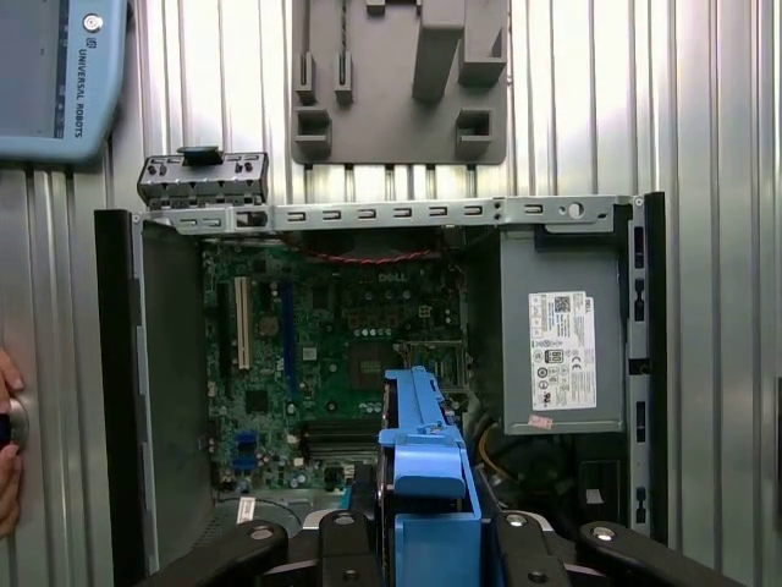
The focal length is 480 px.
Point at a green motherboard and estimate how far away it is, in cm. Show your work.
Location: (306, 330)
Endpoints: (208, 368), (466, 360)
Apparent size = sqrt((466 - 208)^2 + (368 - 360)^2) = 258 px
Actual size: about 24.5 cm
Depth = focal length * actual size / apparent size = 480 * 24.5 / 258 = 45.6 cm
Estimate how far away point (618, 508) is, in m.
0.32
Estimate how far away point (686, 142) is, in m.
0.47
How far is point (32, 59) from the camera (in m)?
0.44
